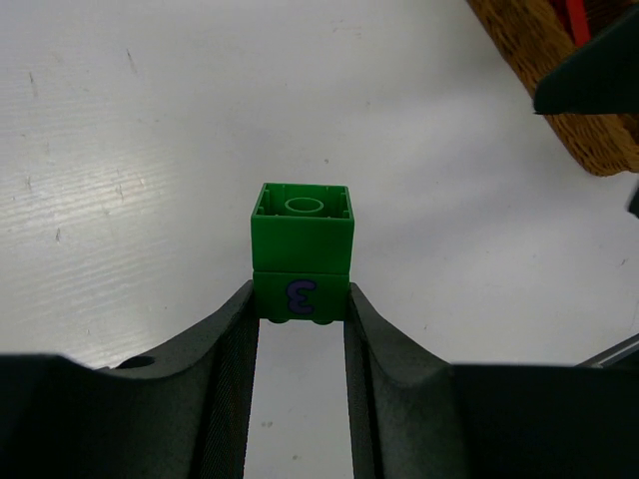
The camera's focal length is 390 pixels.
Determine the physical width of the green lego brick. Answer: I'd put it at 1.2 inches.
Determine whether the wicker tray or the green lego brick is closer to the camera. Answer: It's the green lego brick.
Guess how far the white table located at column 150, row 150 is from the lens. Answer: The depth is 11.0 inches.
